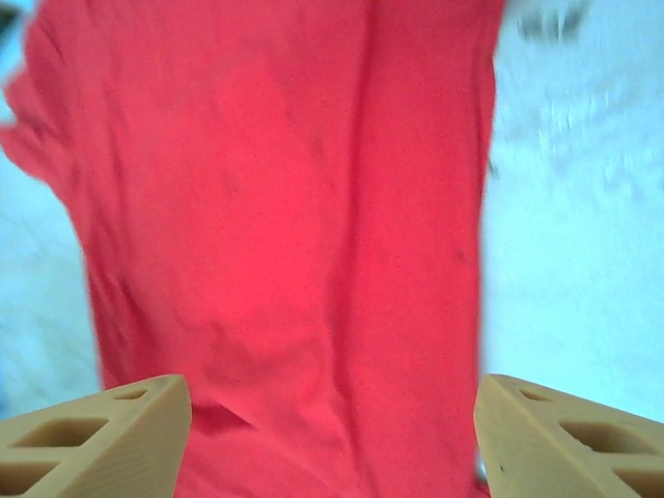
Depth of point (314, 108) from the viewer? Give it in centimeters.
27.9 cm.

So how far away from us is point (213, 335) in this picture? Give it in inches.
13.8 in.

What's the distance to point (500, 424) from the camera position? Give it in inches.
3.2 in.

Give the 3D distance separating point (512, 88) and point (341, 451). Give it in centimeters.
25.4 cm.

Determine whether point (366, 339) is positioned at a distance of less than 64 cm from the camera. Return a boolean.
True

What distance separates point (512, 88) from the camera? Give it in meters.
0.212 m.

